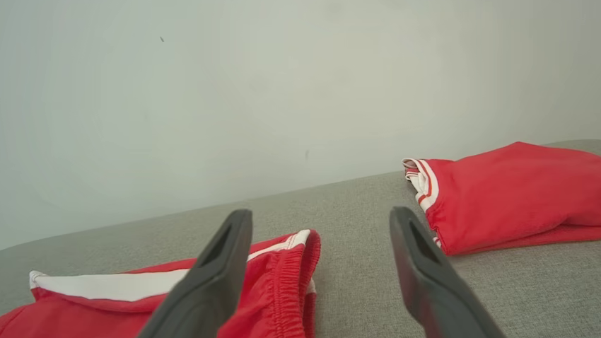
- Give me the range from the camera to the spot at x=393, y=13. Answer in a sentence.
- The camera is separated from the spot at x=393, y=13 by 50.4 centimetres.
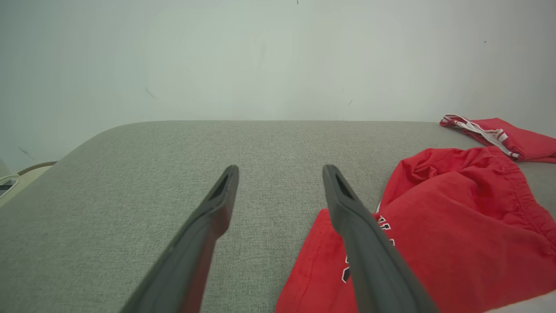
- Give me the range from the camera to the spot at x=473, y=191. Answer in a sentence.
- The camera is separated from the spot at x=473, y=191 by 21.6 centimetres.
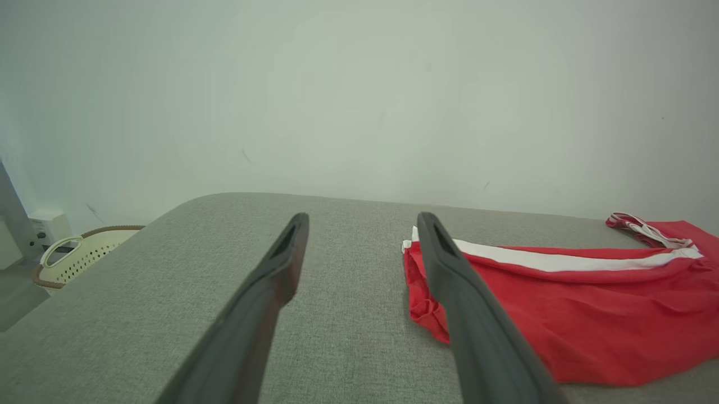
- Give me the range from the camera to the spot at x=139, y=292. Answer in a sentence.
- The camera is separated from the spot at x=139, y=292 by 26.4 centimetres.
